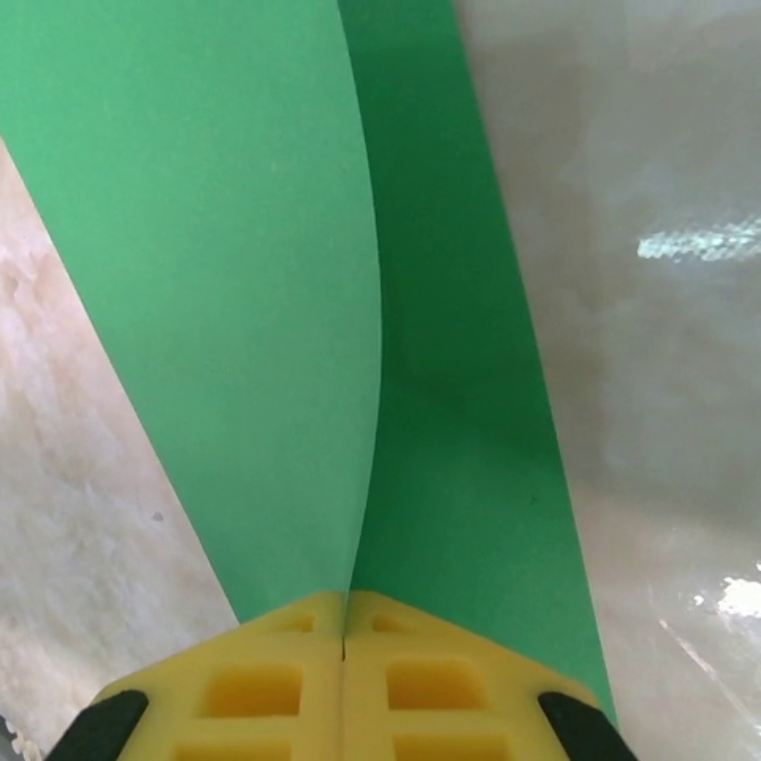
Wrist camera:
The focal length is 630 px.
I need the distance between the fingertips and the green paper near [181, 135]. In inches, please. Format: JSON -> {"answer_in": 4.8}
